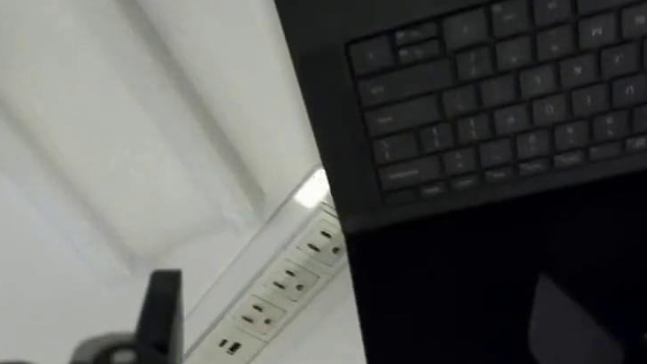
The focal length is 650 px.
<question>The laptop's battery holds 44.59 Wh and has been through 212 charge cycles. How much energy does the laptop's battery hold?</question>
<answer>The laptop's battery holds 44.59 Wh.</answer>
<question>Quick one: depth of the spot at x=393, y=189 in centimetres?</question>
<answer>Roughly 37.9 centimeters from the viewpoint.</answer>
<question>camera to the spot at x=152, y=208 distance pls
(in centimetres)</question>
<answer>The spot at x=152, y=208 sits about 37.7 centimeters away.</answer>
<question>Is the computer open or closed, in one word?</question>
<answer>Open</answer>
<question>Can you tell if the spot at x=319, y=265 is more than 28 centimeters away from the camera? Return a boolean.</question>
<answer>true</answer>
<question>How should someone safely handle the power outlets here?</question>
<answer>Keep them dry and never poke anything but a proper plug into them.</answer>
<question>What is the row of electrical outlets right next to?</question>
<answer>The row of outlets is right next to the dark laptop.</answer>
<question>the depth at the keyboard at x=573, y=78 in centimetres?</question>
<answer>Somewhere near 34.8 centimeters.</answer>
